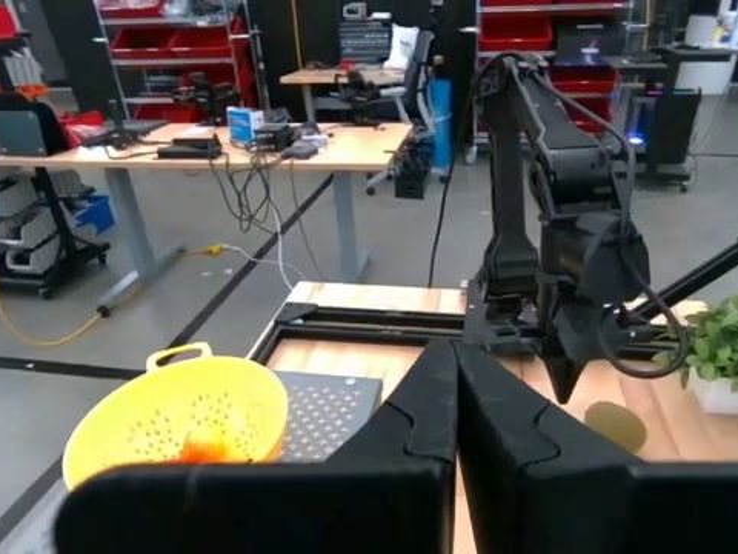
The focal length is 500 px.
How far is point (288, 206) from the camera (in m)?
3.593
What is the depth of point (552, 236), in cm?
50.5
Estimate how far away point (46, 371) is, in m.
2.115
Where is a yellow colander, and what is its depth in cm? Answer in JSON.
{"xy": [217, 394], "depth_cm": 42.3}
